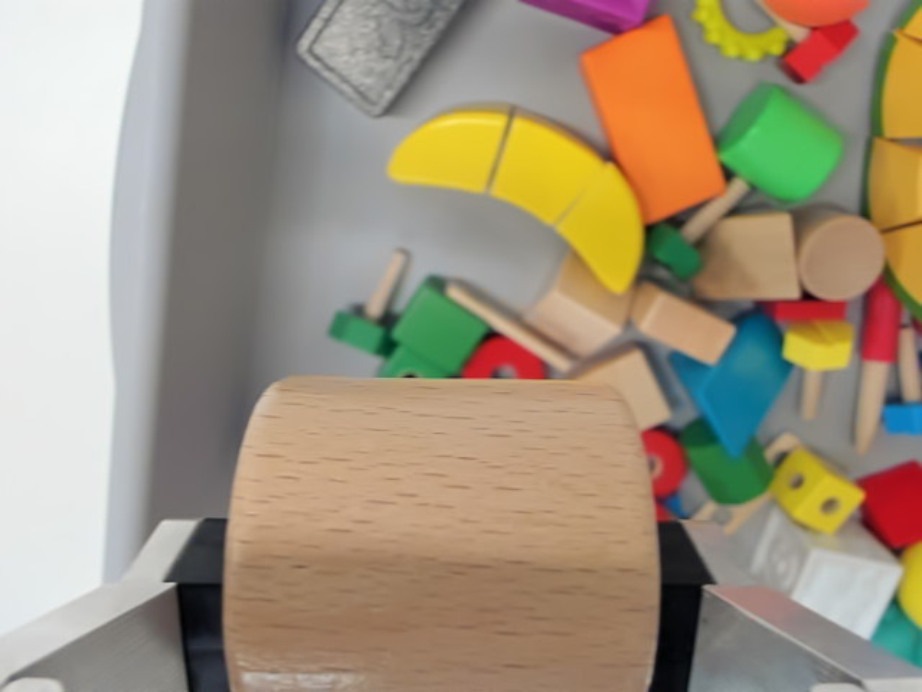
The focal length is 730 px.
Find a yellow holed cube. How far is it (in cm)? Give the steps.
Position in the image: (817, 498)
Endpoints: (794, 520), (831, 470)
Apparent size = √((831 - 794)² + (520 - 470)²) = 62 px
True size ≈ 3.5 cm
Distance from the camera = focal length × true size / apparent size = 730 × 3.5 / 62 = 41.2 cm
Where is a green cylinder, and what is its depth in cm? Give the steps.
Position in the image: (775, 143)
Endpoints: (734, 115), (827, 177)
Apparent size = √((827 - 734)² + (177 - 115)²) = 112 px
True size ≈ 5.5 cm
Distance from the camera = focal length × true size / apparent size = 730 × 5.5 / 112 = 35.8 cm
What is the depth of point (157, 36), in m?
0.265
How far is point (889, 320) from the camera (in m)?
0.399
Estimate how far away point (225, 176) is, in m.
0.328
